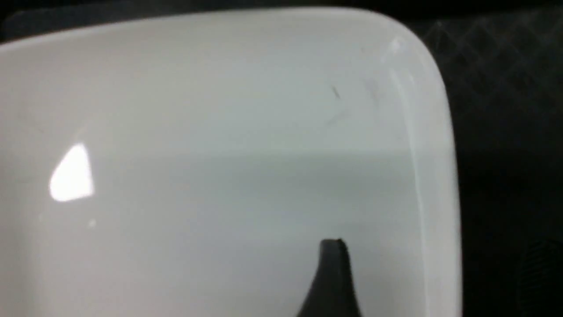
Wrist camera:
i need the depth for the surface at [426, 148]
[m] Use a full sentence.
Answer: The distance from the camera to the surface at [426, 148] is 0.162 m.
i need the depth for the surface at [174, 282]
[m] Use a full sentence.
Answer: The distance from the camera to the surface at [174, 282] is 0.208 m.
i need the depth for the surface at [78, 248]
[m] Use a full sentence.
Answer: The distance from the camera to the surface at [78, 248] is 0.222 m.
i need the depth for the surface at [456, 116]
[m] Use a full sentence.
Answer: The distance from the camera to the surface at [456, 116] is 0.160 m.
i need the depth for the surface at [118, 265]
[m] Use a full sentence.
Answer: The distance from the camera to the surface at [118, 265] is 0.217 m.
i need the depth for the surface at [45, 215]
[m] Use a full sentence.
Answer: The distance from the camera to the surface at [45, 215] is 0.224 m.
